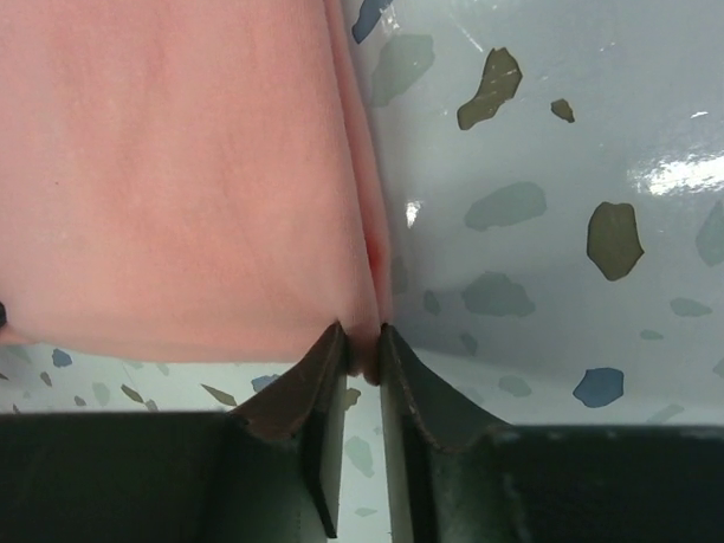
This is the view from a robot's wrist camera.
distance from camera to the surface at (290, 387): 9.2 cm
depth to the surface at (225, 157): 14.6 cm
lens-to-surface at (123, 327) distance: 19.9 cm
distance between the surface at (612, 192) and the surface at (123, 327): 19.0 cm
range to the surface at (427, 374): 10.0 cm
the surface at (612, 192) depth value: 10.8 cm
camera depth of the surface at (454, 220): 12.7 cm
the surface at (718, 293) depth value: 10.9 cm
